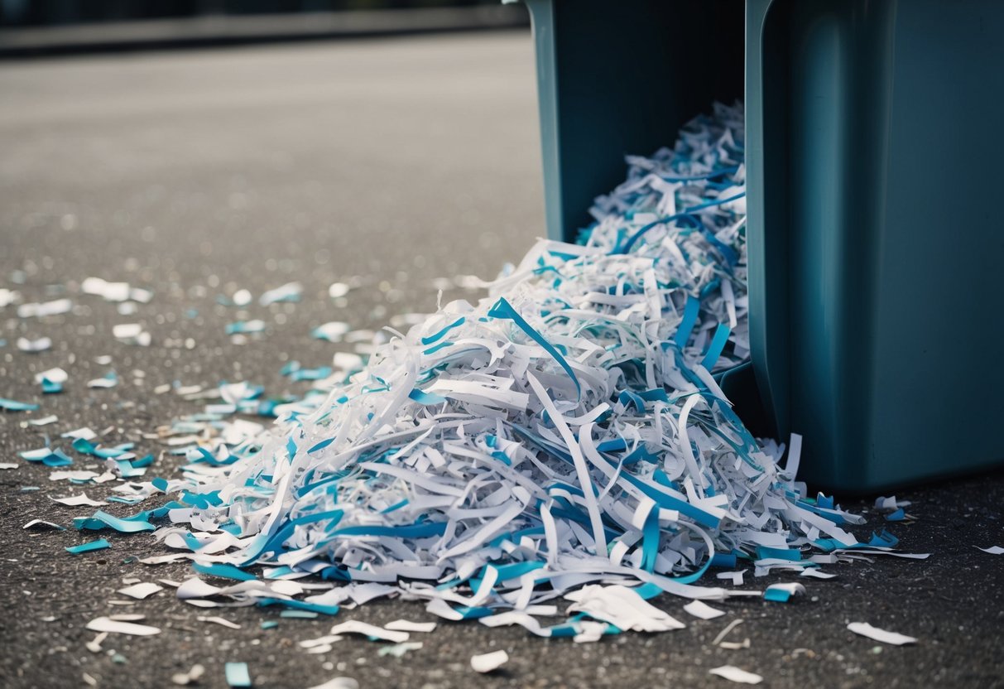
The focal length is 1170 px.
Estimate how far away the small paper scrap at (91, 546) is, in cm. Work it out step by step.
Endpoints: (66, 551), (109, 542)
True size ≈ 10.0 cm
Size in pixels = √((109 − 66)² + (551 − 542)²) = 44 px
Depth = focal length × true size / size in pixels = 1170 × 10.0 / 44 = 265.9 cm
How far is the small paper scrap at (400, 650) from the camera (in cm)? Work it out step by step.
Endpoints: (377, 654), (422, 645)
True size ≈ 8.7 cm
Size in pixels = √((422 − 377)² + (654 − 645)²) = 46 px
Depth = focal length × true size / size in pixels = 1170 × 8.7 / 46 = 221.3 cm
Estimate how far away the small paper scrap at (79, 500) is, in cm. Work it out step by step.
Endpoints: (52, 500), (105, 501)
True size ≈ 13.6 cm
Size in pixels = √((105 − 52)² + (501 − 500)²) = 53 px
Depth = focal length × true size / size in pixels = 1170 × 13.6 / 53 = 300.2 cm
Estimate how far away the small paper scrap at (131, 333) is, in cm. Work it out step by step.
Endpoints: (112, 330), (151, 337)
True size ≈ 15.8 cm
Size in pixels = √((151 − 112)² + (337 − 330)²) = 40 px
Depth = focal length × true size / size in pixels = 1170 × 15.8 / 40 = 462.1 cm
